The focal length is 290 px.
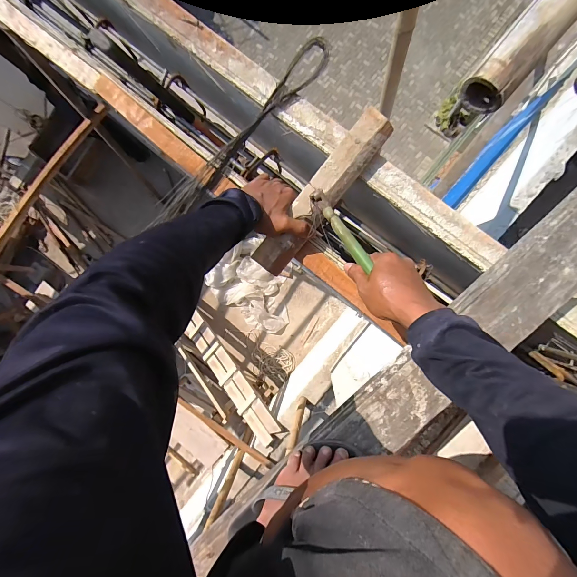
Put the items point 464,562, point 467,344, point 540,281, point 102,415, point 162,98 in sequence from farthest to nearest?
1. point 162,98
2. point 540,281
3. point 467,344
4. point 102,415
5. point 464,562

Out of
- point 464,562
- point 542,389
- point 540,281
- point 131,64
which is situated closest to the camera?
point 464,562

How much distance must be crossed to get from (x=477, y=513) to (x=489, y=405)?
143mm

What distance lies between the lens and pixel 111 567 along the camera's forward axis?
125 millimetres

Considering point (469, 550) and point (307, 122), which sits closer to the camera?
point (469, 550)

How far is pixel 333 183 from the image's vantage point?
0.460 meters

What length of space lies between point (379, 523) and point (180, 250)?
276 millimetres

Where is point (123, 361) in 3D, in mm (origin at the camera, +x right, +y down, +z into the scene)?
(-107, 47, 187)

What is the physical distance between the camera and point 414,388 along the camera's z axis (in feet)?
1.466

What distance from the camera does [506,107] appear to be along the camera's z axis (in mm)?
2060

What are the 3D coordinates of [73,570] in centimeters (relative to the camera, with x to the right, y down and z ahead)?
(-8.4, 11.0, 11.2)

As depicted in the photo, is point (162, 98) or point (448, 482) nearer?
point (448, 482)

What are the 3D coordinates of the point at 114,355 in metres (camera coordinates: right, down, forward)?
(-0.113, 0.043, 0.186)

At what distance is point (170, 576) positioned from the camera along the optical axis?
0.147 m

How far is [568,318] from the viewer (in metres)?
0.467

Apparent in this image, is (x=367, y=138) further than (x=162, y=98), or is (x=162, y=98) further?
(x=162, y=98)

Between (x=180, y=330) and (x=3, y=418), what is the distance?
20.2 centimetres

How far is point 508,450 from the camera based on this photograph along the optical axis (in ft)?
0.770

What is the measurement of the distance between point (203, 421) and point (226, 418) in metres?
0.211

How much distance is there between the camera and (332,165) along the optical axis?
0.457 metres

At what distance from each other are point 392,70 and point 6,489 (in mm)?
1563

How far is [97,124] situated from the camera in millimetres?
1906

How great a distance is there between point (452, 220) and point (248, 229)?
1.093ft
